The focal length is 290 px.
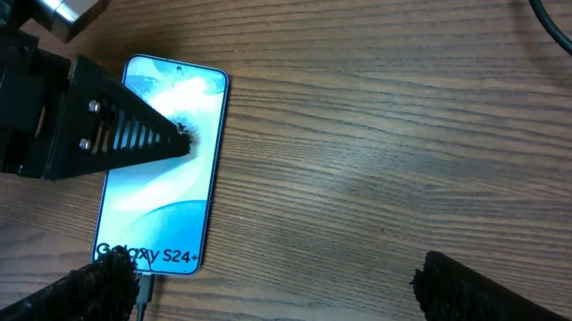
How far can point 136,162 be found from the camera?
0.18 meters

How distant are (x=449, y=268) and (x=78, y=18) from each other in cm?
21.8

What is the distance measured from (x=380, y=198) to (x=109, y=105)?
180mm

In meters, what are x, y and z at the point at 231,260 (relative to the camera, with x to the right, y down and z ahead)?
(-0.039, 0.077, 0.219)

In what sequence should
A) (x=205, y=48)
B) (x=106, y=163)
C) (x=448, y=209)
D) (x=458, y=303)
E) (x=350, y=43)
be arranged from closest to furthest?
(x=458, y=303), (x=106, y=163), (x=448, y=209), (x=350, y=43), (x=205, y=48)

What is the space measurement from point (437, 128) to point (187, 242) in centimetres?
19.6

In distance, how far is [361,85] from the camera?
208 mm

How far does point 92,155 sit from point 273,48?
0.15 metres

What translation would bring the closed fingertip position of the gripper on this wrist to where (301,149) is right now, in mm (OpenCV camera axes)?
(14, -42, 119)

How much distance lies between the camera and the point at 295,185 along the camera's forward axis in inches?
8.38

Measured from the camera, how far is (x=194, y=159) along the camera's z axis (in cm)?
22.2

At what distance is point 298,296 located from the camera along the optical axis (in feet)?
0.67

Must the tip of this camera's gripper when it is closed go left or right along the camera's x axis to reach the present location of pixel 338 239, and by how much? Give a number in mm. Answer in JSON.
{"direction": "right", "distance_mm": 39}

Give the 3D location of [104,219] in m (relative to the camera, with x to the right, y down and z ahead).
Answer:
(-0.133, 0.045, 0.213)

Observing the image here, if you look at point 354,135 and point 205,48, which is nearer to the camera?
point 354,135

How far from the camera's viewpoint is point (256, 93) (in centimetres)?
22.6

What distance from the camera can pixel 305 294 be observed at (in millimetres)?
204

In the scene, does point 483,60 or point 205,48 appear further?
point 205,48

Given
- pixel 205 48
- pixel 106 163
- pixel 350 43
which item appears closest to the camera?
pixel 106 163

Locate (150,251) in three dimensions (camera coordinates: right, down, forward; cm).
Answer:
(-9.9, 6.9, 21.4)

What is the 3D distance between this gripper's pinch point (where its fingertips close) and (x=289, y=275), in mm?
123

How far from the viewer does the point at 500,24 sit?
0.623ft

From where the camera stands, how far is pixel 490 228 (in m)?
0.18

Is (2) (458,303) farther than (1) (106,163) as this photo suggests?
No

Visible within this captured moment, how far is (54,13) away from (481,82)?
262 millimetres

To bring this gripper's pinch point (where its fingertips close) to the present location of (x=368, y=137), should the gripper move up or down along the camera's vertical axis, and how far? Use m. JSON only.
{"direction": "up", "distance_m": 0.050}

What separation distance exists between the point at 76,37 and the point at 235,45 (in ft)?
0.55
